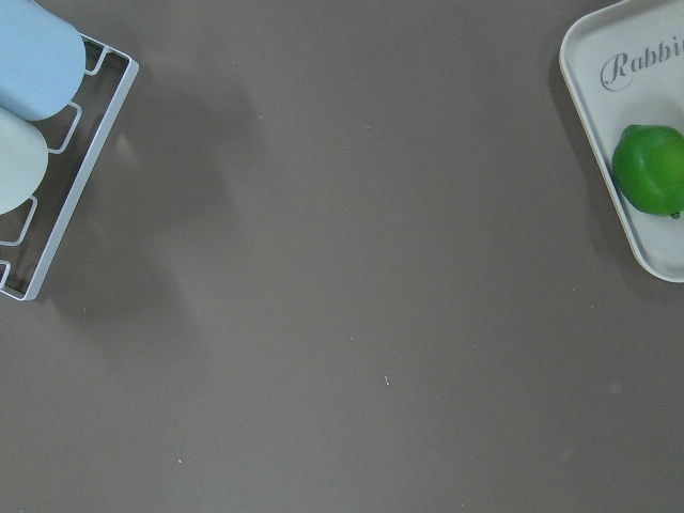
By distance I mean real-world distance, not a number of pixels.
> If I drew a straight line from pixel (352, 361) to pixel (131, 305), how long would it be? Answer in a sentence.
The straight-line distance between pixel (352, 361) and pixel (131, 305) is 19.2 cm.
> In the actual world, pixel (556, 109) is how far from pixel (151, 325)? Answer in a sentence.
From pixel (556, 109) to pixel (151, 325) it is 37.7 cm.
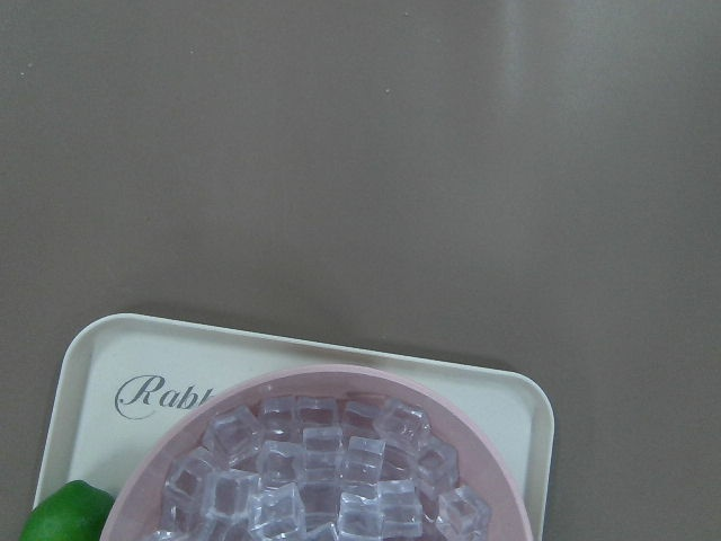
> If I drew a straight line from pixel (702, 245) to pixel (466, 83), how long would it be? Answer in a sentence.
The straight-line distance between pixel (702, 245) and pixel (466, 83) is 21.4 cm.
> In the actual world, pixel (5, 328) is how far from pixel (580, 248)? Answer in a sentence.
From pixel (5, 328) to pixel (580, 248) it is 37.8 cm.
